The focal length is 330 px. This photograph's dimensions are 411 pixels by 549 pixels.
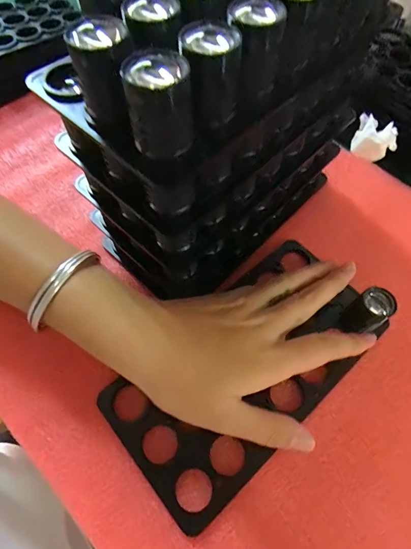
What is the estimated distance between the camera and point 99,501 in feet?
0.64

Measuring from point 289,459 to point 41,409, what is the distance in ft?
0.53

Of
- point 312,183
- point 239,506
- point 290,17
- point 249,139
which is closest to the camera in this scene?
point 290,17

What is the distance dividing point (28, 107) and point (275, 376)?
361 mm

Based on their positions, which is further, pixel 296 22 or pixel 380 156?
pixel 380 156

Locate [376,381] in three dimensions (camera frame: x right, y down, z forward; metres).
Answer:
(0.118, 0.074, 0.231)

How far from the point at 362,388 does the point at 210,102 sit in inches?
8.07

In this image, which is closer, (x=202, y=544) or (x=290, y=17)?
(x=290, y=17)

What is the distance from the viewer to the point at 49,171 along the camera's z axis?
31.4cm

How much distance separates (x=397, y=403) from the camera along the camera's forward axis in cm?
22.5

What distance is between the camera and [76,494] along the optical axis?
196 millimetres

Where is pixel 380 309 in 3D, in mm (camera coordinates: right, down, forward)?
(117, 23, 221)

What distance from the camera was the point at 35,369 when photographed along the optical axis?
0.748 feet

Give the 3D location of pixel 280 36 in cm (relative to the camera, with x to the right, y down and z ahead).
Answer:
(3.1, -10.0, 13.9)

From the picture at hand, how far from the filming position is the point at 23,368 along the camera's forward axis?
227 millimetres

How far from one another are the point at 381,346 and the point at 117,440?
0.19 m

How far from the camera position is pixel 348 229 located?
292 millimetres

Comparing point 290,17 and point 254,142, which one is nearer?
point 290,17

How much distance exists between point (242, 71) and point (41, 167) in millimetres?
252

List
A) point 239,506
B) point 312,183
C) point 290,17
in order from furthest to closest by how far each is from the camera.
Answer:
point 312,183
point 239,506
point 290,17

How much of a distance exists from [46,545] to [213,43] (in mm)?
355

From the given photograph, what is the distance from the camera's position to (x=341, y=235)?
0.29m

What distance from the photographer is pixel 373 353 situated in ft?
0.78
